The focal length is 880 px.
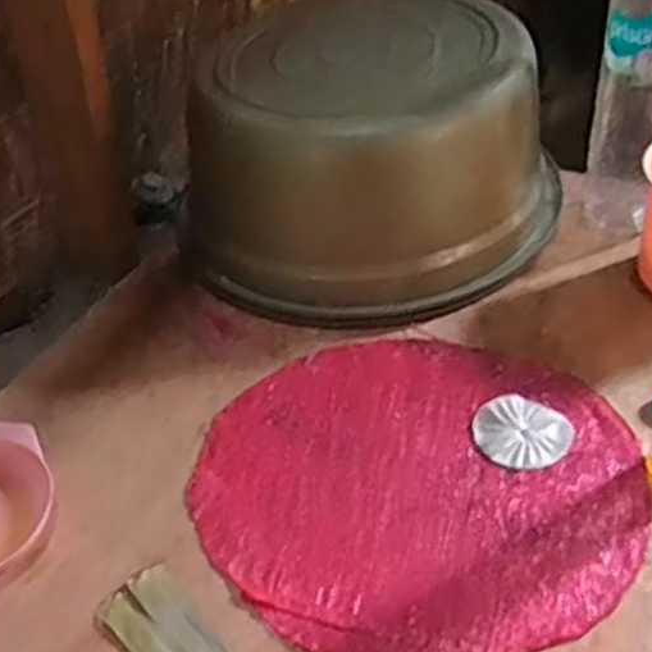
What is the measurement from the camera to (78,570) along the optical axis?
68.1cm

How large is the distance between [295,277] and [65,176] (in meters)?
0.347

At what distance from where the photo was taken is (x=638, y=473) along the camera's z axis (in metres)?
0.710

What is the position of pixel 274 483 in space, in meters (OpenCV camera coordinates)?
(-0.043, 0.132, 0.727)

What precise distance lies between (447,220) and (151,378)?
0.322 metres

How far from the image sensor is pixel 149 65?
114.4 centimetres

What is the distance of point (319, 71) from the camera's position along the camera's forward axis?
86.8 cm

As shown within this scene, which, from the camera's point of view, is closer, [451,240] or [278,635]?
[278,635]

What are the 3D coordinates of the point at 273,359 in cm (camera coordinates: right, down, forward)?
(-5.1, 3.3, 84.7)

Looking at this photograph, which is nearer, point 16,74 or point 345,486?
point 345,486

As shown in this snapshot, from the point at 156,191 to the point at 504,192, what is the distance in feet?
1.576

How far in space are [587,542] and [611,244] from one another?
39.3cm

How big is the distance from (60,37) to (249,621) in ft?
2.019

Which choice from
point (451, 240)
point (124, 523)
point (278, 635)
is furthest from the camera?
point (451, 240)

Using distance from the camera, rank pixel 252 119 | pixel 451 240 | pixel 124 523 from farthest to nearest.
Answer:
pixel 451 240
pixel 252 119
pixel 124 523

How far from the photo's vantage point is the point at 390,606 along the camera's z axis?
631mm

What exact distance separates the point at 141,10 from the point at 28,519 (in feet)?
2.202

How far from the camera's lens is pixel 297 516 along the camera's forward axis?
697 millimetres

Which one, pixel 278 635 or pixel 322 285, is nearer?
pixel 278 635

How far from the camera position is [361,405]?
78.8 cm

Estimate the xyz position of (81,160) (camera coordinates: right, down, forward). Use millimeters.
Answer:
(-279, -188, 996)

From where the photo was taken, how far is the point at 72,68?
0.918m

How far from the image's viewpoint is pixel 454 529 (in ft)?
2.227
